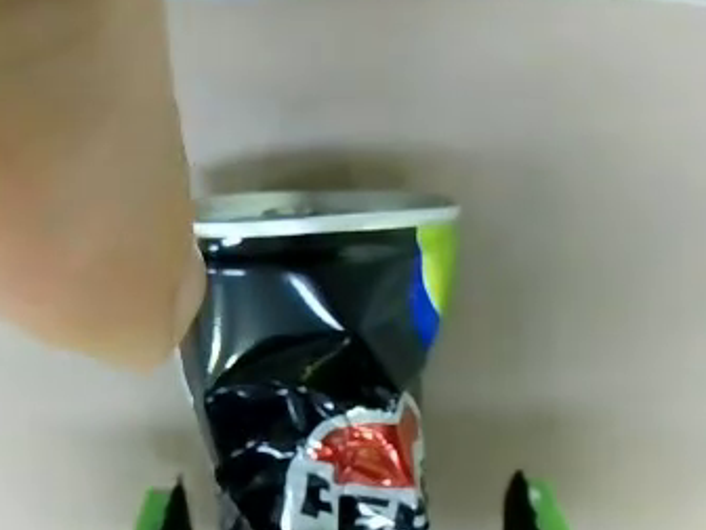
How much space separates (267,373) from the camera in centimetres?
11.2

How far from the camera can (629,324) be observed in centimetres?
16.1

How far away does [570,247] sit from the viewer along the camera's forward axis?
0.157m

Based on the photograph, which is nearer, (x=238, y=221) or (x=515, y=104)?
(x=238, y=221)

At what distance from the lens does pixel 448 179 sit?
6.06 inches

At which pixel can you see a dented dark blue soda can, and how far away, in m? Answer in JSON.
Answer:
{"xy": [322, 512], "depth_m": 0.120}

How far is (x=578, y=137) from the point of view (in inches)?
6.03

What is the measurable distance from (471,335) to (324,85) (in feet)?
0.195

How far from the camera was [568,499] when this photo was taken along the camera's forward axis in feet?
0.553

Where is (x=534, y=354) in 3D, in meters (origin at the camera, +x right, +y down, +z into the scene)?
(0.039, 0.019, 0.162)

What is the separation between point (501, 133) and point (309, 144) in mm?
38

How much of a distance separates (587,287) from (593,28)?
0.176 ft

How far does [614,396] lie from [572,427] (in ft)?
0.039

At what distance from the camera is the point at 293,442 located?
0.382 ft

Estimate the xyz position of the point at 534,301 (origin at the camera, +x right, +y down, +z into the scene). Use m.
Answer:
(0.038, 0.007, 0.159)

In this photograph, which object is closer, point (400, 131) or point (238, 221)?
point (238, 221)

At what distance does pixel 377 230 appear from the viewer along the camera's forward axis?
0.109 meters
